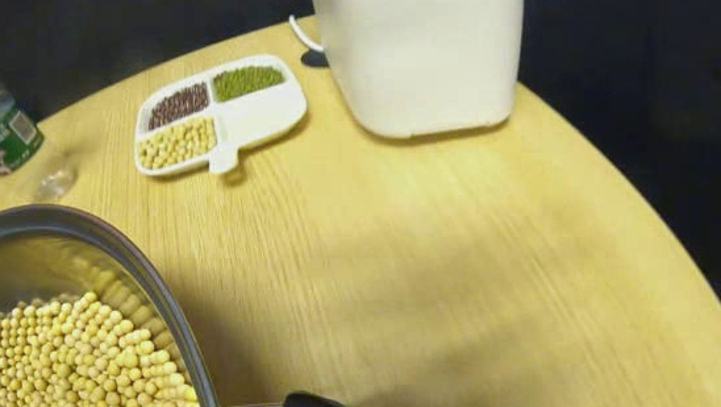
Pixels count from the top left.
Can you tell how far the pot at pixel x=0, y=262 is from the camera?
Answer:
The camera sees the pot at pixel x=0, y=262 at a depth of 17.8 centimeters.
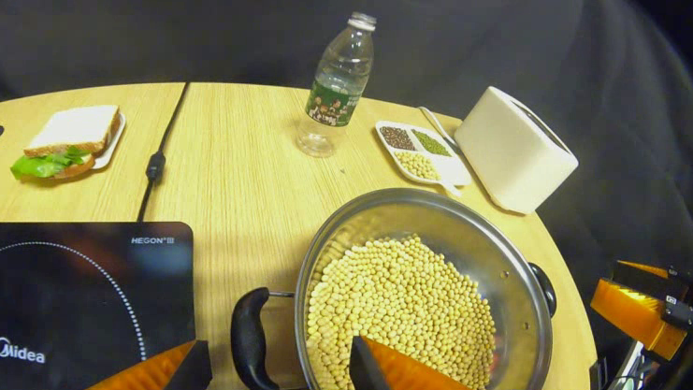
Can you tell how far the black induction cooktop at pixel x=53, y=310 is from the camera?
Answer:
The camera sees the black induction cooktop at pixel x=53, y=310 at a depth of 10.4 centimeters.
